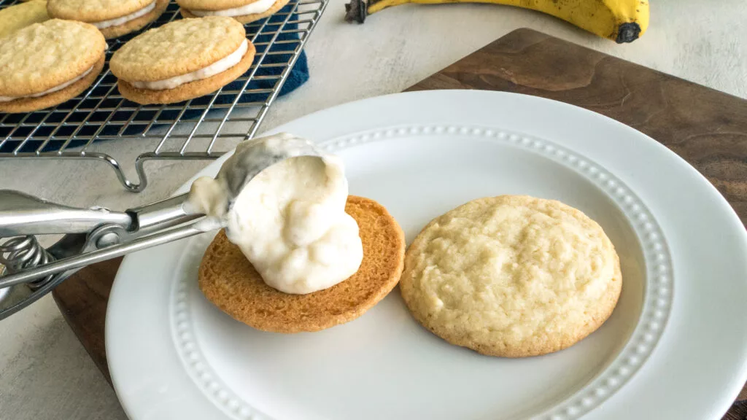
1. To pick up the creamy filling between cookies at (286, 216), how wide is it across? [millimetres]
48
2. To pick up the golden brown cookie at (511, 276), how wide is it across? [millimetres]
79
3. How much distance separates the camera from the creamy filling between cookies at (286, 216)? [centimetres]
34.3
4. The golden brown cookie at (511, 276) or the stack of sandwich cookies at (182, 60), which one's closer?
golden brown cookie
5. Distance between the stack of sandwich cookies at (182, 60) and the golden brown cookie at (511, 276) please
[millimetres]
191
